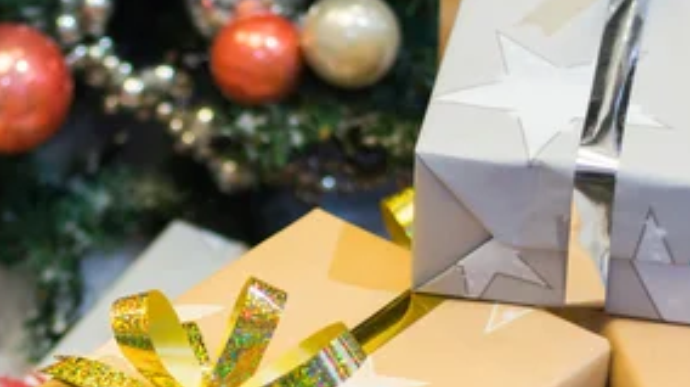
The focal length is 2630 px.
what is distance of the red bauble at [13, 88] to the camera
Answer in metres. approx. 1.31 m
